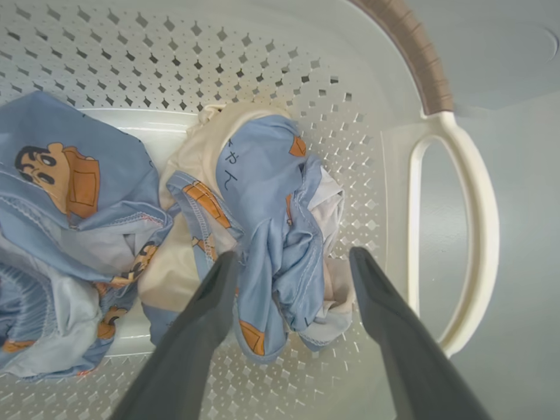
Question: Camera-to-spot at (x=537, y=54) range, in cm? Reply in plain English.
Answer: The z-distance from the camera to the spot at (x=537, y=54) is 16.7 cm.

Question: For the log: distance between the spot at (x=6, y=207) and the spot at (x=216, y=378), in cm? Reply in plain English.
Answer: Straight-line distance, the spot at (x=6, y=207) to the spot at (x=216, y=378): 14.8 cm.

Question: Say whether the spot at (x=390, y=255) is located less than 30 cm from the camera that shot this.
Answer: Yes

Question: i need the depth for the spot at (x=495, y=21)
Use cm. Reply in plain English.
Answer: From where the picture was taken, the spot at (x=495, y=21) is about 13.8 cm away.

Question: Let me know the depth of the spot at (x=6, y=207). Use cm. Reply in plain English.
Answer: The spot at (x=6, y=207) has a depth from the camera of 11.8 cm.

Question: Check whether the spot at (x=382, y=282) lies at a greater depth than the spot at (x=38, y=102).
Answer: No

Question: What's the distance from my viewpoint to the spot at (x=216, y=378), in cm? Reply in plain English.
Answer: The spot at (x=216, y=378) is at a depth of 18.8 cm.

